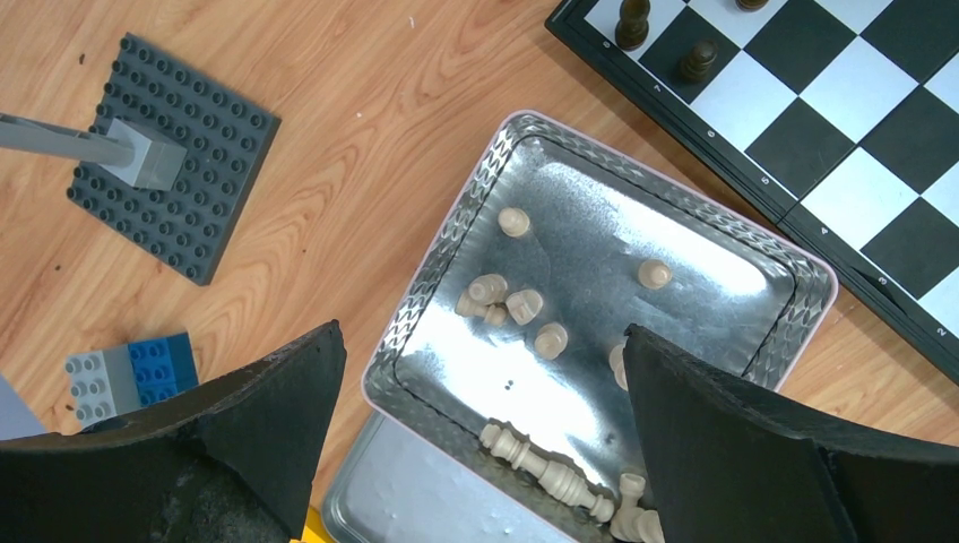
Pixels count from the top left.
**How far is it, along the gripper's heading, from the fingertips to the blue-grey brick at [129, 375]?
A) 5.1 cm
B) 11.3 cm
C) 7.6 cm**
C

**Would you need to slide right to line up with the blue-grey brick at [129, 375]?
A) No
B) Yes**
A

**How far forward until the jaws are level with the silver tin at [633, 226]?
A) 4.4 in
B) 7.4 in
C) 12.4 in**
A

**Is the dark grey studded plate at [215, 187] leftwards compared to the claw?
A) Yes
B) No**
A

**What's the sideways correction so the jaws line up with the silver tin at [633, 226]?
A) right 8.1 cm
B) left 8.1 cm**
A

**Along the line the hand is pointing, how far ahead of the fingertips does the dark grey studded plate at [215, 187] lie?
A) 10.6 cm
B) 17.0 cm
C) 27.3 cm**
B

